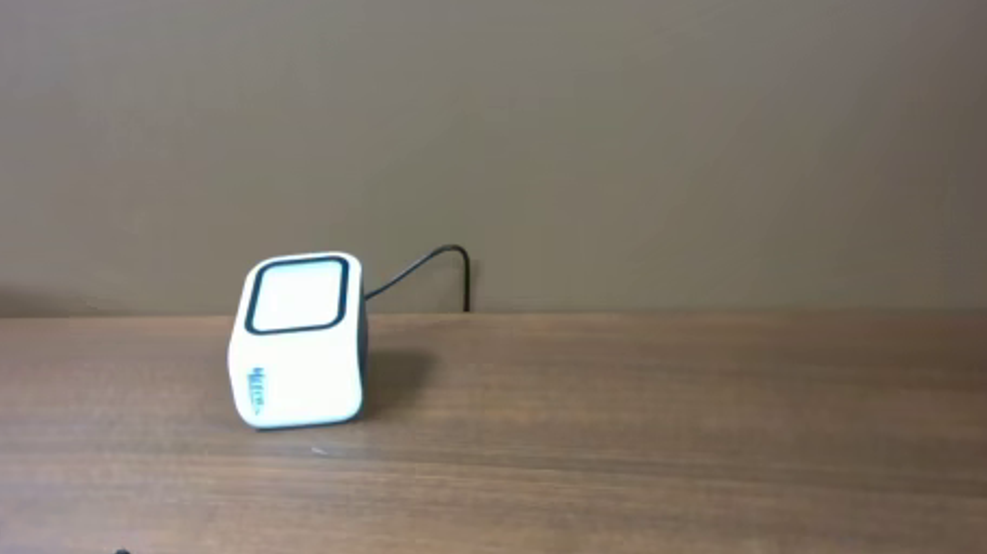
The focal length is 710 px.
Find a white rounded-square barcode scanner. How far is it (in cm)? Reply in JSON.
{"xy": [299, 338], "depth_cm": 48.2}
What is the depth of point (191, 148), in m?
0.628
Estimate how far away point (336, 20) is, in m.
0.556
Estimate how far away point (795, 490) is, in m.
0.392
